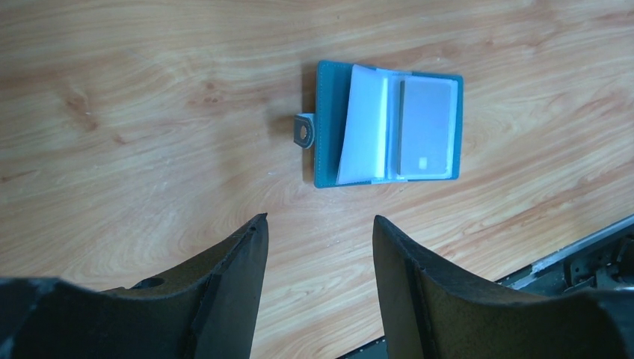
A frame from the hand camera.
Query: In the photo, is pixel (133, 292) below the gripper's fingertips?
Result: yes
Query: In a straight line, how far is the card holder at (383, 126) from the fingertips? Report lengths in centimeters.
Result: 16.4 cm
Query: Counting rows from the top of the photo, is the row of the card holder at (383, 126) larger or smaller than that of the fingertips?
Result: smaller
